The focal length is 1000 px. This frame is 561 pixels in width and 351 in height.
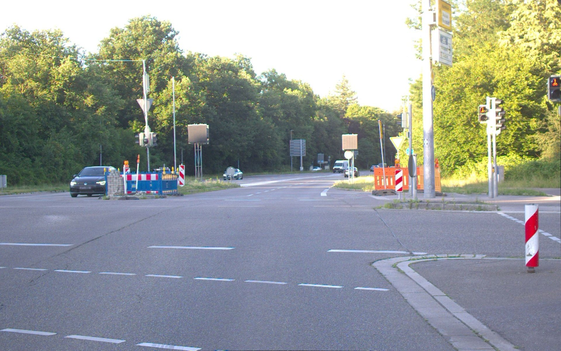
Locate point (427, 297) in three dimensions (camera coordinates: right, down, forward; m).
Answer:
(1.58, 1.32, 10.58)

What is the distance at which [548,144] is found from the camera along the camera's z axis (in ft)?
194

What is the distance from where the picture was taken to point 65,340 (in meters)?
8.27

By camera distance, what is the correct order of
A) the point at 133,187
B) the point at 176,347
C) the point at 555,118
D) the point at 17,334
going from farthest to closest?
the point at 555,118 > the point at 133,187 > the point at 17,334 > the point at 176,347

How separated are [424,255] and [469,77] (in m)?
49.2

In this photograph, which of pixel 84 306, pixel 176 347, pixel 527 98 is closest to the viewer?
pixel 176 347

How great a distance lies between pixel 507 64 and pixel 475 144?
583cm

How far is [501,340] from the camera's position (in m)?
8.26

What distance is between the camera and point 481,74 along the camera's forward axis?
207 ft

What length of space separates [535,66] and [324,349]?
58.1m

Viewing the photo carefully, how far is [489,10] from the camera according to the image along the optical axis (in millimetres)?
78077

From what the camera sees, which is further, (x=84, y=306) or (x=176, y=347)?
(x=84, y=306)

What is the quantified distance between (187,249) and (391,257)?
352cm

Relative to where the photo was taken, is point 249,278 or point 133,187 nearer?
point 249,278

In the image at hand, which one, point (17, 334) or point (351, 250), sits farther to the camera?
point (351, 250)

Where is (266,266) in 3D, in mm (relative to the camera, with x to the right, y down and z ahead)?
(-167, 1252, 13319)

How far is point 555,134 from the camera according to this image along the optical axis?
58.7 m

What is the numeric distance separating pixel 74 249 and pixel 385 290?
7085 mm

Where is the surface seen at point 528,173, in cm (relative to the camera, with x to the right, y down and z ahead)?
(1330, 7, 5335)

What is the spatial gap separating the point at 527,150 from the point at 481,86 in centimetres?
485

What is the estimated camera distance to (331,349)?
310 inches

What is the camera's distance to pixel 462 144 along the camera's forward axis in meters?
62.3

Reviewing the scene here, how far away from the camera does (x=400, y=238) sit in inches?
672
